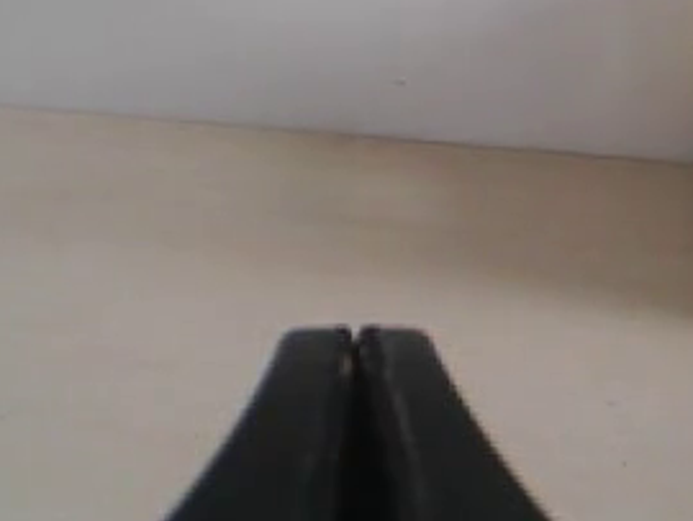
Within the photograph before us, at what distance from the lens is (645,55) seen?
2.255 ft

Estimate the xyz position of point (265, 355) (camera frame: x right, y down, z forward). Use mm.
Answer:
(-33, 39, 533)

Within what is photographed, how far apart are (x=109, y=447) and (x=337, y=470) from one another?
40.1 cm

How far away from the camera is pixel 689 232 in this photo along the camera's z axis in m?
0.64

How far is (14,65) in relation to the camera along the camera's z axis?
73.0 centimetres

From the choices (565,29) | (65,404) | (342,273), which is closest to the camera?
(65,404)

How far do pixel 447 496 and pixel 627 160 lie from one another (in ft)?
2.09

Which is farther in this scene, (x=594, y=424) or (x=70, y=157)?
(x=70, y=157)

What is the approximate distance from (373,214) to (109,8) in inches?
7.88

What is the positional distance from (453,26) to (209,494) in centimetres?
62.2

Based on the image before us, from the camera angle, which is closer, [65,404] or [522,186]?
[65,404]

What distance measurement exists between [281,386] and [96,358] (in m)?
0.44

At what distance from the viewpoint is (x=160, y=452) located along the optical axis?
479 millimetres

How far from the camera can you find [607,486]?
0.47 meters

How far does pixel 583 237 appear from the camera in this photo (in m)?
0.63

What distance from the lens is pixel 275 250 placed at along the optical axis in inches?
23.84

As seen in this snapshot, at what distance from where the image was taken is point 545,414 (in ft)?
1.66

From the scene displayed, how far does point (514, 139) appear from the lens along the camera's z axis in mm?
723

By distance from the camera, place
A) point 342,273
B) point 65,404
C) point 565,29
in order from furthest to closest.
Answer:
point 565,29
point 342,273
point 65,404

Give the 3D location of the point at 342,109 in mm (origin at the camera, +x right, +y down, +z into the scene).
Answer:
(-2, -87, 725)

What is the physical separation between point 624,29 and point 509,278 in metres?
0.18

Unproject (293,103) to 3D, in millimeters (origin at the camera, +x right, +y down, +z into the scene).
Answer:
(-31, -90, 726)
